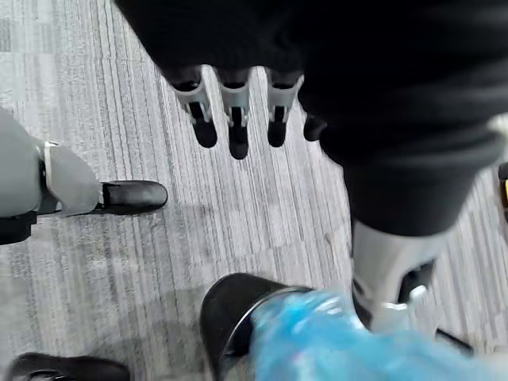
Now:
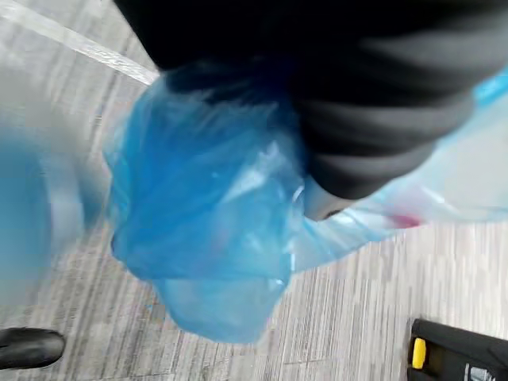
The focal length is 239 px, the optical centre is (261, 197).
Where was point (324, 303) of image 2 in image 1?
hidden
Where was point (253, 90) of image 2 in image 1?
moved
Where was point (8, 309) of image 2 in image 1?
[171, 208]
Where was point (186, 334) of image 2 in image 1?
[306, 210]
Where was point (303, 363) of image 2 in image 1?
hidden
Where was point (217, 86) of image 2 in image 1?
moved
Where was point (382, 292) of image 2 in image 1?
hidden
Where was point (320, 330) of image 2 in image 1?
hidden
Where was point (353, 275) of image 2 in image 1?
hidden
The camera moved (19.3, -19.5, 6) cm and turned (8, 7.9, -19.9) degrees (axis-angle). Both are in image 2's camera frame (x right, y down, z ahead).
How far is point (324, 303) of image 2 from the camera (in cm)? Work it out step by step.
Match in image 1: hidden, so can't triangulate
Depth: about 87.9 cm
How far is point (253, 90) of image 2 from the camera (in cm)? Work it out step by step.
Match in image 1: it moved, so can't triangulate
Depth: about 6.8 cm
